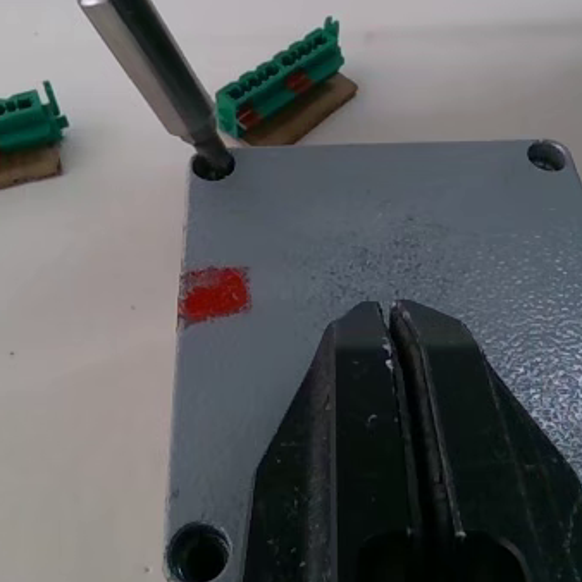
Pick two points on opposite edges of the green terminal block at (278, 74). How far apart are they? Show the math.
Real size ≈ 1.3 cm
Endpoints: (269, 61), (295, 99)
Size in the image = √((295 − 269)² + (99 − 61)²) = 46 px
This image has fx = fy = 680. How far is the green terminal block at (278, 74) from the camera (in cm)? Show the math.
Depth = focal length × real size / size in the image = 680 × 1.3 / 46 = 19.2 cm
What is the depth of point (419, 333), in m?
0.090
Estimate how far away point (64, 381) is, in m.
0.148
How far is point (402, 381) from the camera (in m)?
0.084
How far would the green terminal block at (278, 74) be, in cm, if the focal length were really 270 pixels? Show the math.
Depth = focal length × real size / size in the image = 270 × 1.3 / 46 = 7.6 cm
